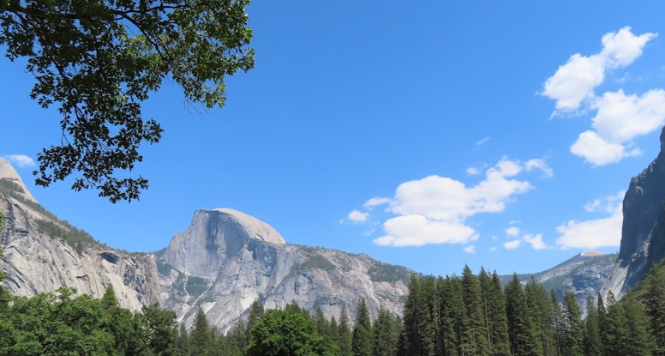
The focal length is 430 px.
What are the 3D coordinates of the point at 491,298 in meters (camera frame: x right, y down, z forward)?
(23.13, 17.52, 66.23)

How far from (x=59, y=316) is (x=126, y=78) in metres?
36.3

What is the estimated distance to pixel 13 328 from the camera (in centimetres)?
3170

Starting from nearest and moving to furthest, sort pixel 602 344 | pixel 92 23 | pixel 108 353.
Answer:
1. pixel 92 23
2. pixel 108 353
3. pixel 602 344

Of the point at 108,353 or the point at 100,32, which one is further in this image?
the point at 108,353

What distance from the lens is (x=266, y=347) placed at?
143 ft

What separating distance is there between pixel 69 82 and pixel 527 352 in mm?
68707

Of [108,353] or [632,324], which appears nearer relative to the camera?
[108,353]

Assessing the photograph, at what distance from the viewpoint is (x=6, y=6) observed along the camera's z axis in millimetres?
5927

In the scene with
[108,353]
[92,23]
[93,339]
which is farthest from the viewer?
[108,353]

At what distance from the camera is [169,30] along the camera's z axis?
7.50 metres

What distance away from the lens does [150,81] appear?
8.65 m

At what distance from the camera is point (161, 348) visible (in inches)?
2542

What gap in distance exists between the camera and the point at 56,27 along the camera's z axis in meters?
6.00

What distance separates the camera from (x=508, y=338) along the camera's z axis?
64.2 meters

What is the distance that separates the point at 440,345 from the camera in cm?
6505

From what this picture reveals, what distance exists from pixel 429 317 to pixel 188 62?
64.2m

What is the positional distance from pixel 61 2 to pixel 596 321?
323 feet

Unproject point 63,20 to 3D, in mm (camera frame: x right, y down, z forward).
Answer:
(-4272, -2507, 6353)

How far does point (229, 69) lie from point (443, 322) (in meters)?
62.1

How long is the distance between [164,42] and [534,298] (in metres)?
79.3

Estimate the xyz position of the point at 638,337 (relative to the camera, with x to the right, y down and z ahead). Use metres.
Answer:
(41.22, 21.50, 63.10)

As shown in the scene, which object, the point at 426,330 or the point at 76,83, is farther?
the point at 426,330
